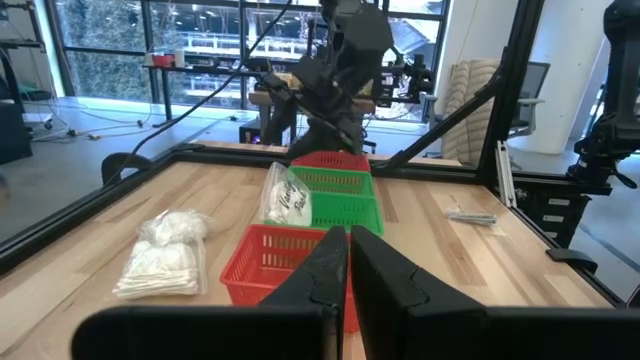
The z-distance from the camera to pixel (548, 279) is 0.43 meters.
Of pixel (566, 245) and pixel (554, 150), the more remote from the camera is pixel (554, 150).
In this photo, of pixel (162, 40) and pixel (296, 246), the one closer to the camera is pixel (296, 246).
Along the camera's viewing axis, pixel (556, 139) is 3.72 meters out.
